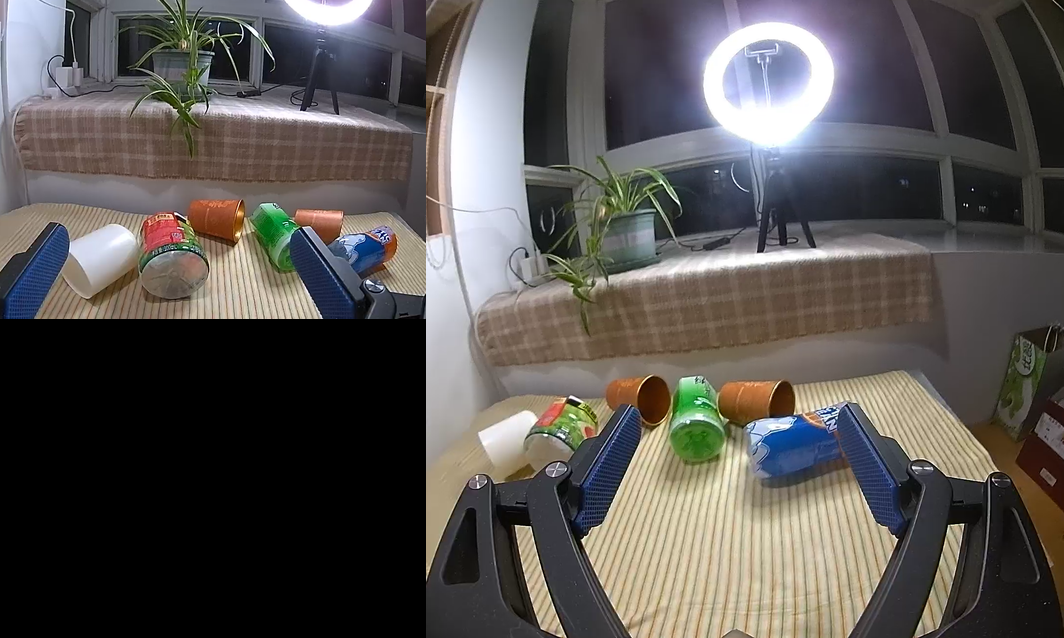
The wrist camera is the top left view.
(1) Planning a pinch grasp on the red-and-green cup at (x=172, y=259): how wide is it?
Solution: 0.077 metres
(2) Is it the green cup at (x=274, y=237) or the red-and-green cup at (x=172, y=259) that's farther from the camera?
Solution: the green cup
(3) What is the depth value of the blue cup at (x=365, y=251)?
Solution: 0.300 metres
